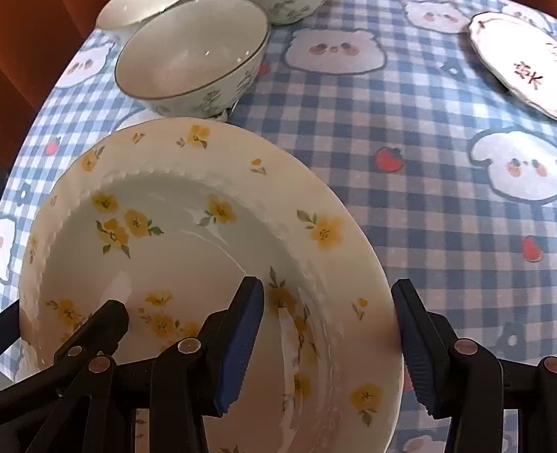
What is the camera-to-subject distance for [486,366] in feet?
0.199

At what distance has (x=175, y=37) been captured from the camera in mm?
230

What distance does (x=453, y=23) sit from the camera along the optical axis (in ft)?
0.929

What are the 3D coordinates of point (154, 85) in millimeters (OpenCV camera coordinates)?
(-109, -116, 233)

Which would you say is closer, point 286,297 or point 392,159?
point 286,297

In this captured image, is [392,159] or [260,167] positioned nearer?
[260,167]

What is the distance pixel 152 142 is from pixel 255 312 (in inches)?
3.62

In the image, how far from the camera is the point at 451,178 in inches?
8.59

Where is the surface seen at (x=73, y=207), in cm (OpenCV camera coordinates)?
(-10.9, -0.8, 14.0)

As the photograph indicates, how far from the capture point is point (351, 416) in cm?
9.2

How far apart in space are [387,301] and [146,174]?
11.4cm

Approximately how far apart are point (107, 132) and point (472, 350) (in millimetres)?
331

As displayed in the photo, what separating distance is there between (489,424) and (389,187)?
0.196 m

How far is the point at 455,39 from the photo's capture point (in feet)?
0.892

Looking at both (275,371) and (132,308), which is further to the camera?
(132,308)

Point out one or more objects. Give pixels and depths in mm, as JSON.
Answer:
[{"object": "table", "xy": [479, 239], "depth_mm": 200}, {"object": "small pink-rimmed plate", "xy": [530, 66], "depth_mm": 243}]

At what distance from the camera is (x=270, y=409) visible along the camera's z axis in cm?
11.7

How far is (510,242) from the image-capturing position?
195mm
